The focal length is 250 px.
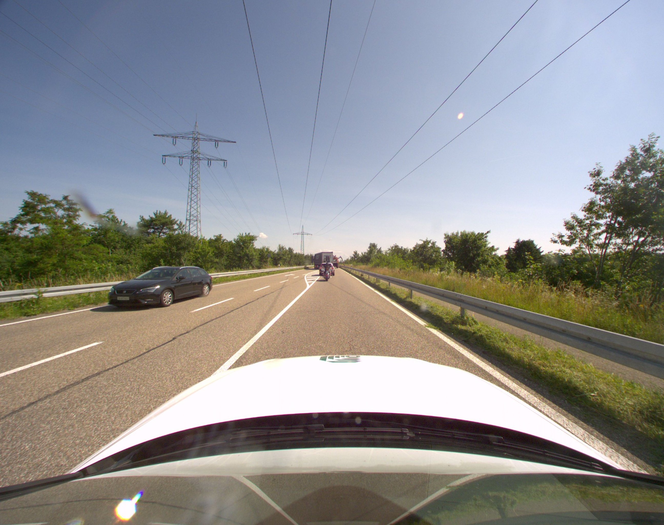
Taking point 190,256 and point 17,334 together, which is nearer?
point 17,334

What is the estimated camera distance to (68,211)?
1589cm

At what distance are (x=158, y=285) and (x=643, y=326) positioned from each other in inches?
529

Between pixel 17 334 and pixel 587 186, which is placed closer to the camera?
pixel 17 334

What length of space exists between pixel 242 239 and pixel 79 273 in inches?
932

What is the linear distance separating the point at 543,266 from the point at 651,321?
735 centimetres

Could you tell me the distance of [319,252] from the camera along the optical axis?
202ft

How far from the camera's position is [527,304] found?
8.09m

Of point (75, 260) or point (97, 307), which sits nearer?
point (97, 307)

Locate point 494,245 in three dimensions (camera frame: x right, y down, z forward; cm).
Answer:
(1677, -165, 2637)

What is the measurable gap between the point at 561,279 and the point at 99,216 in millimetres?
26934

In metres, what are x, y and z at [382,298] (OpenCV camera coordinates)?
(1.92, 1.54, 10.50)

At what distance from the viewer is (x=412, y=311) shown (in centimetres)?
766

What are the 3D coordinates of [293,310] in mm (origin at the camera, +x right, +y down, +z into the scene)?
(-1389, 1565, 7980)

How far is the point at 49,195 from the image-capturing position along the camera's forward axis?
48.5 ft

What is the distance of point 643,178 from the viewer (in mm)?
12165

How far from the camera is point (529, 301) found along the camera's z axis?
8170 mm

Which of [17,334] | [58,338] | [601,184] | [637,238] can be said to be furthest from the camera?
[637,238]

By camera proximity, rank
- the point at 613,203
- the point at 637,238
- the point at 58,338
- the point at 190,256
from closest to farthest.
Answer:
the point at 58,338 → the point at 613,203 → the point at 637,238 → the point at 190,256

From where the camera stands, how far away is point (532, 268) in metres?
12.1

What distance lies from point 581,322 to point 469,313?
2.95 metres

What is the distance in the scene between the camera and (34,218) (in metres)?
14.2

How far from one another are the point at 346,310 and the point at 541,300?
6.11m
